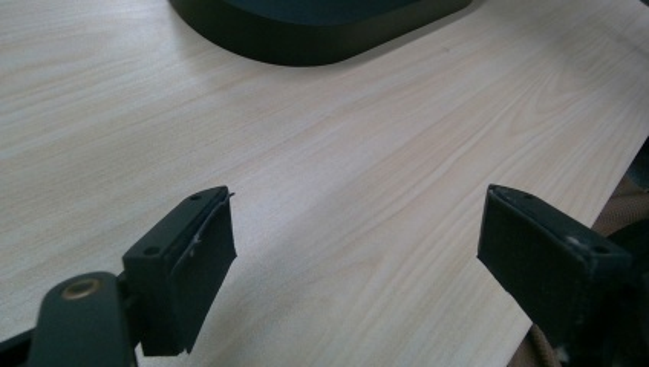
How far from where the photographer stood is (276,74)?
0.641 feet

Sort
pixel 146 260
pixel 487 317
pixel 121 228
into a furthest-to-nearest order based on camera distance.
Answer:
pixel 487 317, pixel 121 228, pixel 146 260

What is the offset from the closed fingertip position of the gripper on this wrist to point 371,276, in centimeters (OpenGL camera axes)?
(1.1, -3.4, -3.6)

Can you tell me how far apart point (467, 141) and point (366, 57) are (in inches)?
3.40

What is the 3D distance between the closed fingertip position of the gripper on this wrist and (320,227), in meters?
0.045

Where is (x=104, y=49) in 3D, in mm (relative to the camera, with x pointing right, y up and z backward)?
(-115, 71, -173)

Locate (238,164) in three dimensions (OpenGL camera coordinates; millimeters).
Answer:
(-42, 9, -160)

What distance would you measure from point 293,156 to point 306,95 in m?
0.044

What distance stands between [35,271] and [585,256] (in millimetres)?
165

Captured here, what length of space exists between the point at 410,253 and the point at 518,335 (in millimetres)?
62

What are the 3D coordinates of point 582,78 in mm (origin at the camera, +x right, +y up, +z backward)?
(222, 91, -284)

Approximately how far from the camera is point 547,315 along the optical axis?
0.235 ft

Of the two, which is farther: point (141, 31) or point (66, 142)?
point (141, 31)

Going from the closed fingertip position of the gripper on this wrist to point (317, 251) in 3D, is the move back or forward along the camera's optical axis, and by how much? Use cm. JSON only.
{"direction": "forward", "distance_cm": 3.5}

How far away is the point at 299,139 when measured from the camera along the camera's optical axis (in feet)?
0.580

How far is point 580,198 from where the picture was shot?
8.24 inches

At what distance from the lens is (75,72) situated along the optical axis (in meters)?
0.162

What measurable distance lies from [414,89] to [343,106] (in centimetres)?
5.6

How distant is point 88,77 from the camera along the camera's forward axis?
0.163 metres

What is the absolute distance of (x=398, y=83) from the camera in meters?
0.219

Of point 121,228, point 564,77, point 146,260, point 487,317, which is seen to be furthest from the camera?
point 564,77

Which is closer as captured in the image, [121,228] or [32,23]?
[121,228]

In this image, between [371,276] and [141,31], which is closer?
[371,276]

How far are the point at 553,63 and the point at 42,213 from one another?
1.192 feet

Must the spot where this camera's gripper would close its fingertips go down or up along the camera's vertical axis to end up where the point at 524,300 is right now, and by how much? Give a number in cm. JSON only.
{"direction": "down", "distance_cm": 2.1}

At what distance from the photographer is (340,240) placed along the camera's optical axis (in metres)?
0.155

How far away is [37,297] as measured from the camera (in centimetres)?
11.6
